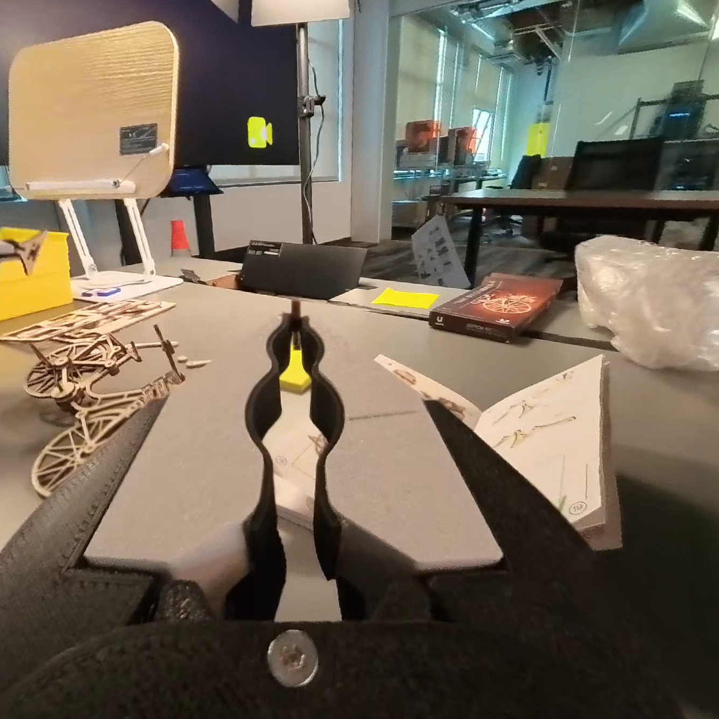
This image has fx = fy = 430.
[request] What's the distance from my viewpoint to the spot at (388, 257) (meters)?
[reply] approximately 4.75m
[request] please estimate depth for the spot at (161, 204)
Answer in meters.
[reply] approximately 3.04m
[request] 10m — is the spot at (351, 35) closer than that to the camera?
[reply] yes
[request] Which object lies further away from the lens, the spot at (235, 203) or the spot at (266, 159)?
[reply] the spot at (235, 203)
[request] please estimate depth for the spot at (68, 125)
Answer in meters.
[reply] approximately 0.62m
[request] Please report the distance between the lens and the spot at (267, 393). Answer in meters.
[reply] approximately 0.10m
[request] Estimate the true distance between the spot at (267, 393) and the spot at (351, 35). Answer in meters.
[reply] approximately 6.16m
